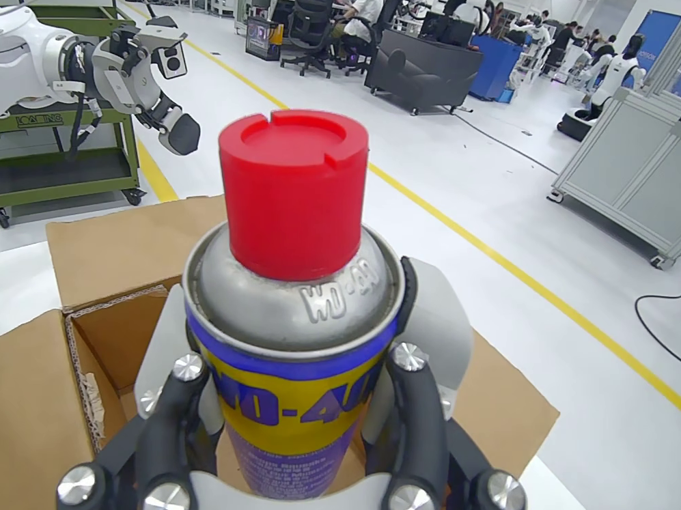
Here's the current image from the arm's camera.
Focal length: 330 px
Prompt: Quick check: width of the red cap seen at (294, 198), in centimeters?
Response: 3.0 centimeters

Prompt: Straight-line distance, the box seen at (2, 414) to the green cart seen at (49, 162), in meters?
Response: 1.653 meters

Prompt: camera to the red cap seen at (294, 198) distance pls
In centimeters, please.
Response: 6.3 centimeters

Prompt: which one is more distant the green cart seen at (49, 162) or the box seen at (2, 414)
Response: The green cart

